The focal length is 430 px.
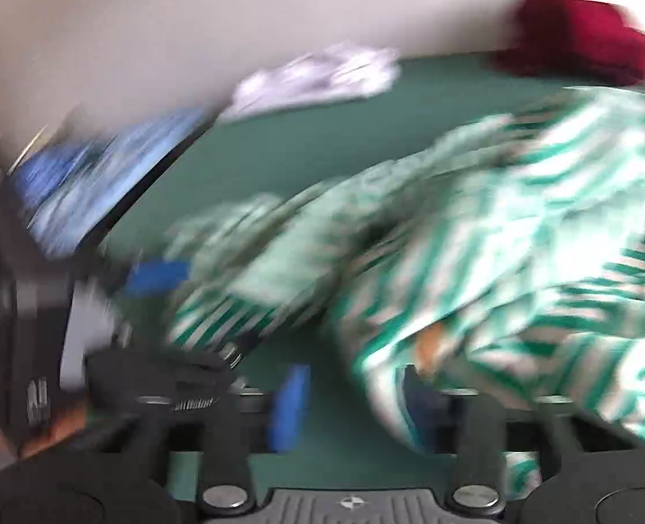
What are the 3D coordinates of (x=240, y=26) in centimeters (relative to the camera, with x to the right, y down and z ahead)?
(-16.5, -45.2, 72.1)

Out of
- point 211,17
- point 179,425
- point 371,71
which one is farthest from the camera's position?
point 211,17

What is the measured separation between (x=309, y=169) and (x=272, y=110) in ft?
0.75

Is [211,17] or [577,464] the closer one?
[577,464]

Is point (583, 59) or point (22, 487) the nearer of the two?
point (22, 487)

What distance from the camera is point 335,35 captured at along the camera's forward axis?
2.253ft

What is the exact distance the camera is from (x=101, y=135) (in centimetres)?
101.0

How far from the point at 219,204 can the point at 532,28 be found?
49.3cm

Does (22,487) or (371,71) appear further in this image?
(371,71)

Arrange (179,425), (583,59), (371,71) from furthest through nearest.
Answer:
(371,71)
(583,59)
(179,425)

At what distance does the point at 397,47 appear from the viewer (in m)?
0.67

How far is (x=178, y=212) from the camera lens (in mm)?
477

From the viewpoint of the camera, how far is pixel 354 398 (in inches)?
9.07

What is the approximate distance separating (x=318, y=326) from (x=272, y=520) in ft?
0.73

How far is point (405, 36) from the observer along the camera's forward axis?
0.65 metres

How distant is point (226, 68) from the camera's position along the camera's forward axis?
2.602 ft

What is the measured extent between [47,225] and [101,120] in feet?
1.53

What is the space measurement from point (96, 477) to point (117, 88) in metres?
1.07

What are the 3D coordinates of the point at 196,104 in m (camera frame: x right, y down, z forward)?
(-0.283, -0.348, 0.870)

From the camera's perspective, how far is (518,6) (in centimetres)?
50.3

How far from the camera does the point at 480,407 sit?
0.08 m

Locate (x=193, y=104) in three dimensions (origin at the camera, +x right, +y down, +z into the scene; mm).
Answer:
(-290, -350, 873)

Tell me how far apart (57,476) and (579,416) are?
0.10 metres
